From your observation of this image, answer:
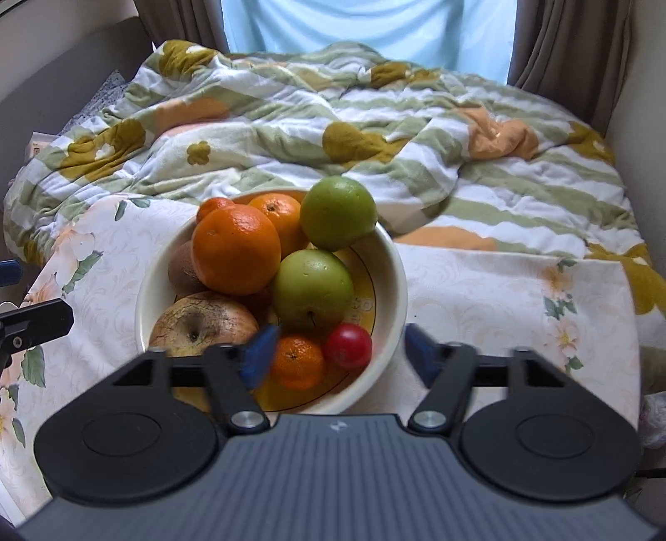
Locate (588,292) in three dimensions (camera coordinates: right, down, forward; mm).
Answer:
(225, 33, 208)

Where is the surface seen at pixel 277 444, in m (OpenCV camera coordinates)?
(-0.011, 0.036, 0.050)

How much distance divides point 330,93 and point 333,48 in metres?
0.333

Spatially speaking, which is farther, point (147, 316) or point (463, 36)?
point (463, 36)

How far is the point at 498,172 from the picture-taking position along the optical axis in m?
0.594

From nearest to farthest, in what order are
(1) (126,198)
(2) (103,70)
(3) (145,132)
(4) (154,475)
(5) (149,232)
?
(4) (154,475) → (5) (149,232) → (1) (126,198) → (3) (145,132) → (2) (103,70)

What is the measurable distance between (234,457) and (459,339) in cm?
19.4

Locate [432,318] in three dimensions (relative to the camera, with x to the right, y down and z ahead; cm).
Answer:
(7.0, 4.6, 21.7)

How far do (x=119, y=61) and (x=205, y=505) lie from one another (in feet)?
5.454

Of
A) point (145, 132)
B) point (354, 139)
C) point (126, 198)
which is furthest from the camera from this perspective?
point (145, 132)

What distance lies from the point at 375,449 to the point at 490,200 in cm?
59.7

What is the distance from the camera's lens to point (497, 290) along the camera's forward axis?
0.749ft

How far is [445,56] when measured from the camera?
1.058 metres

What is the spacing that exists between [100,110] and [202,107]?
1.668ft

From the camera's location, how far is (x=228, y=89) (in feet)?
2.361

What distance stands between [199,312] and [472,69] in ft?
4.572

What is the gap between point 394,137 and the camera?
654 mm

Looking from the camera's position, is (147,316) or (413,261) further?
(413,261)

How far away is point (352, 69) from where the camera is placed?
0.853 m

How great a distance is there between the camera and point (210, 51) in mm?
791

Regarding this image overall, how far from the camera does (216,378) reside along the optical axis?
0.074 meters

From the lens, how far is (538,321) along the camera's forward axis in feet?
0.672

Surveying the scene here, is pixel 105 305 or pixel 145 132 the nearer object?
pixel 105 305
